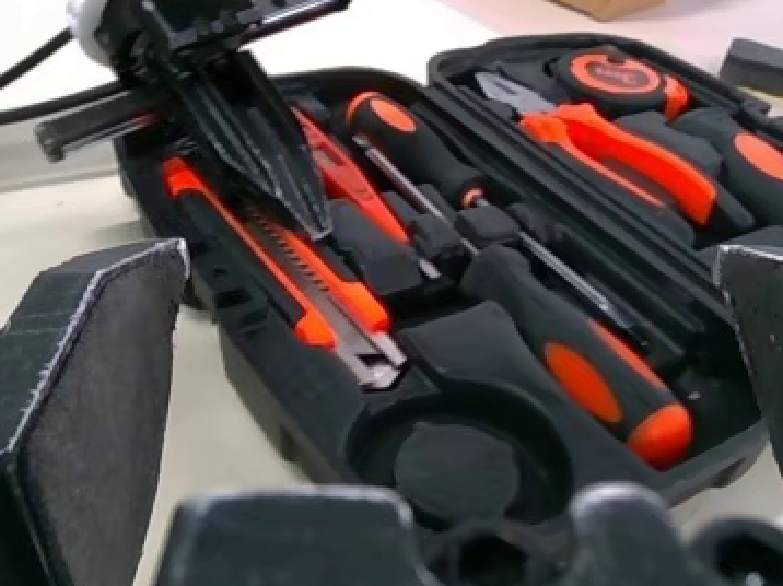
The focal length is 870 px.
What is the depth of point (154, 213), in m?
0.298
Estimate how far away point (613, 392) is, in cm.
24.1
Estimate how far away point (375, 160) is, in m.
0.346
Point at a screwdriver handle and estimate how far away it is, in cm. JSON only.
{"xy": [593, 366], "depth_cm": 24.7}
